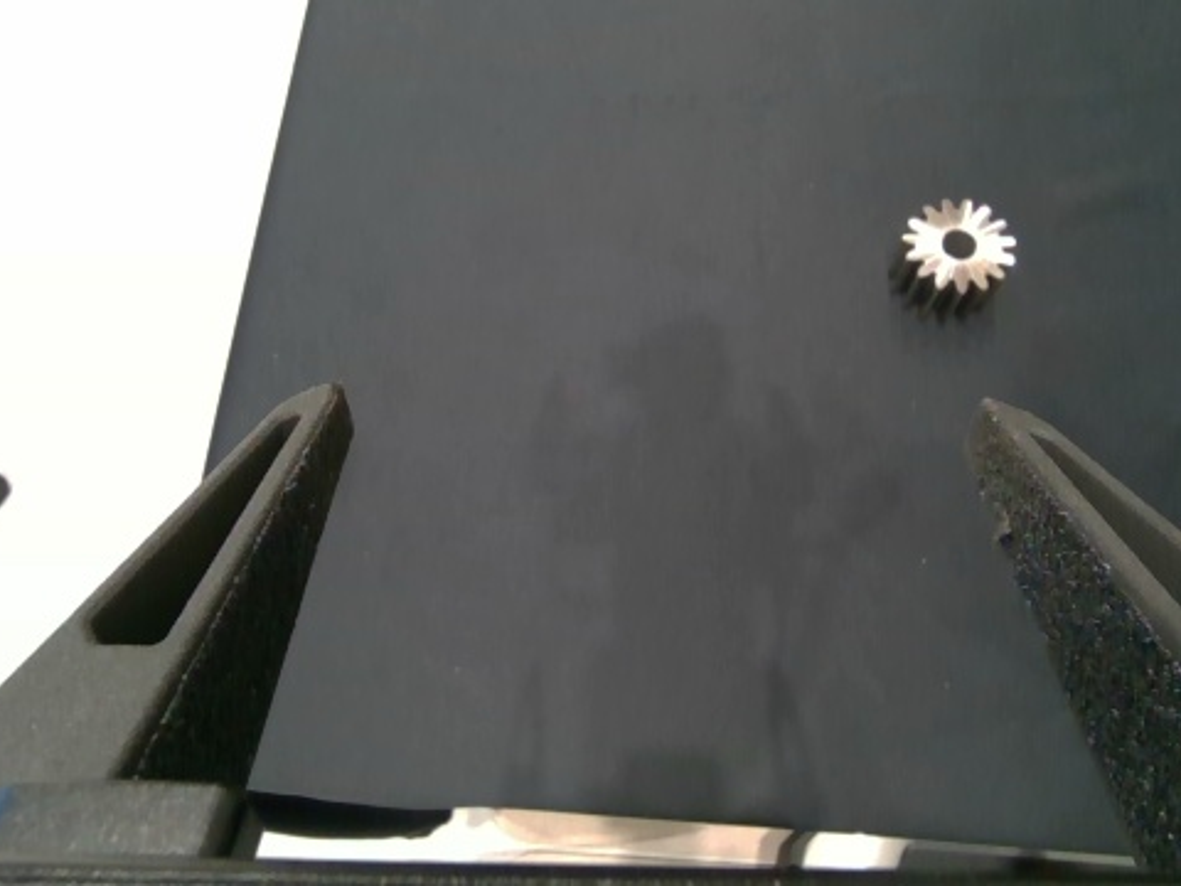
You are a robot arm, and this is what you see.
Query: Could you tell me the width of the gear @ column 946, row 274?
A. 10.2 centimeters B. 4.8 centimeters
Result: B
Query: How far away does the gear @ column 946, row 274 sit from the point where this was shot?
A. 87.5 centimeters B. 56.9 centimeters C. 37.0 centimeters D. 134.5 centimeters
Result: C
